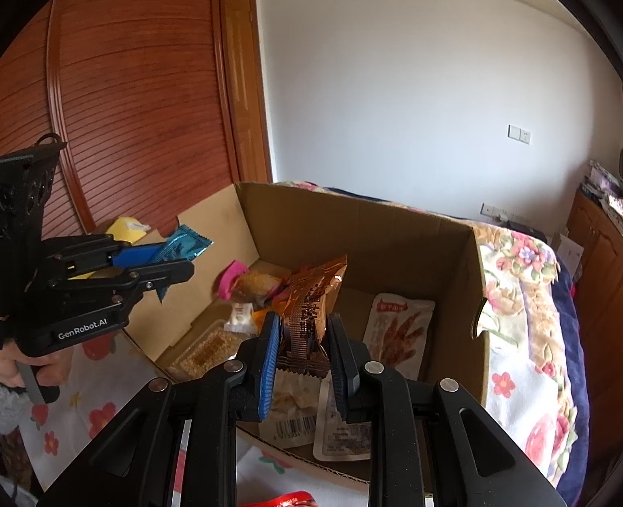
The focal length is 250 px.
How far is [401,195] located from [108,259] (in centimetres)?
188.5

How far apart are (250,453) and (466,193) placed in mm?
1872

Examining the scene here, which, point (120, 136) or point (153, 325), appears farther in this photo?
point (120, 136)

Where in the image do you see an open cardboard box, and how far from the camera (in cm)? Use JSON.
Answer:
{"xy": [390, 236], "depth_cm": 26.1}

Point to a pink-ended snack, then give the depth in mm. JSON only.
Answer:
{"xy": [230, 277], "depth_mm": 303}

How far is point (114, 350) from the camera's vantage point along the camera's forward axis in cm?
23.0

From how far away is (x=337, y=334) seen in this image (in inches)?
3.84

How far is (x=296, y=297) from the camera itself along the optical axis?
11.8 cm

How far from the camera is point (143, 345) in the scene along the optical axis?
8.33 inches

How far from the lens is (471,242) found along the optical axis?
0.664 ft

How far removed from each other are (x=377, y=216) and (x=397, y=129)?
5.189 feet

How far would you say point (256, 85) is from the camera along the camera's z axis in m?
1.64

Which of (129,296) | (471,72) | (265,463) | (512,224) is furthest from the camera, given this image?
(512,224)

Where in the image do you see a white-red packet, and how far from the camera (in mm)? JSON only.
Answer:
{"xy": [396, 331], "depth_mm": 242}

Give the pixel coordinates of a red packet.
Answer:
(283, 505)

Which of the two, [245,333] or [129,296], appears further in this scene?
[245,333]

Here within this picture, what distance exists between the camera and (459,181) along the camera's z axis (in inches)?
58.49

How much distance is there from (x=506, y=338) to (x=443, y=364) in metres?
0.54

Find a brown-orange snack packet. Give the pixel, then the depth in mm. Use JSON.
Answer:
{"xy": [312, 306], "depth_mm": 111}

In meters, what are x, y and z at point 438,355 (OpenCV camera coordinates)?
(0.115, 0.091, 0.191)

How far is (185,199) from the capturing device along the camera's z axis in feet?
2.88

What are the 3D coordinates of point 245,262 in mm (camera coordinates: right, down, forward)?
(-96, 13, 354)
